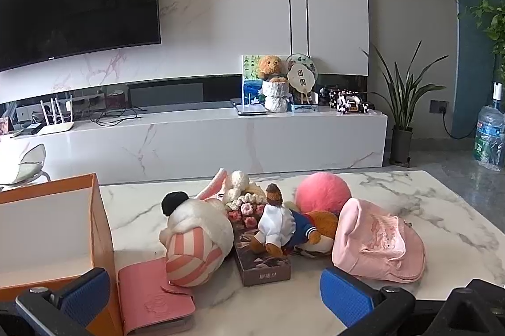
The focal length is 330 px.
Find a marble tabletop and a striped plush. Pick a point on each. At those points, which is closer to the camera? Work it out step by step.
Marble tabletop: pixel (415, 206), depth ~ 50.5 cm
Striped plush: pixel (200, 242), depth ~ 32.9 cm
Compare the depths: 32.9 < 50.5
Answer: striped plush
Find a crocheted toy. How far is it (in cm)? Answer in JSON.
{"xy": [242, 193], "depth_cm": 44.6}
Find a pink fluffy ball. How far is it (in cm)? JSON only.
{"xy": [322, 193], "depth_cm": 43.1}
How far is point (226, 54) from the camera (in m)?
1.68
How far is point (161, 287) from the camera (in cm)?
33.8
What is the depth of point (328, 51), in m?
1.69
